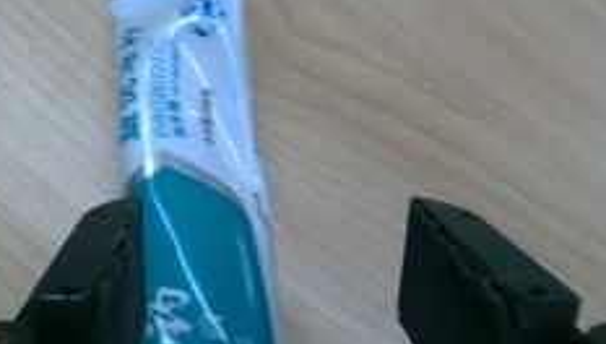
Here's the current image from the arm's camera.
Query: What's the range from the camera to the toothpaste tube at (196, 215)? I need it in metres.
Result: roughly 0.133 metres
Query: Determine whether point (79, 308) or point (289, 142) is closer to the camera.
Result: point (79, 308)
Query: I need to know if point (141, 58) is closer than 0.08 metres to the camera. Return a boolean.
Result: false
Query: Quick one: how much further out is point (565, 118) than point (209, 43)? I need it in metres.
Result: roughly 0.044 metres
